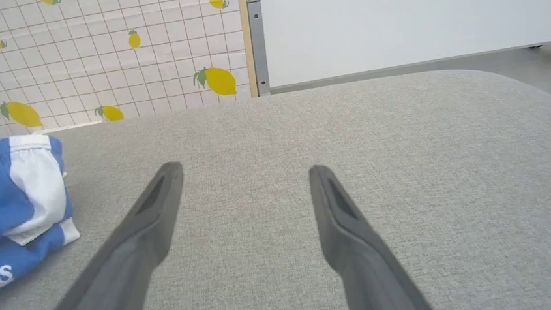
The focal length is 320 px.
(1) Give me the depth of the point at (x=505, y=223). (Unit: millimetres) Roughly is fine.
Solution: 223 mm
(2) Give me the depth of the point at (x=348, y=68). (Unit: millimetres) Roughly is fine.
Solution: 1133 mm
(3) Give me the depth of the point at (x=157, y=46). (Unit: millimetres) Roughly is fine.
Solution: 811 mm
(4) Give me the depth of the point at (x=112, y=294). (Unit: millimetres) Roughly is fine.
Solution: 63 mm
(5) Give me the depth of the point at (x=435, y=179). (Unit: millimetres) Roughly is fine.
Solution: 261 mm
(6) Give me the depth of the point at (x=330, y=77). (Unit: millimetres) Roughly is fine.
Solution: 1135 mm
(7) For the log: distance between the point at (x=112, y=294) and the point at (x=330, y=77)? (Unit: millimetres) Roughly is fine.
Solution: 1135 mm
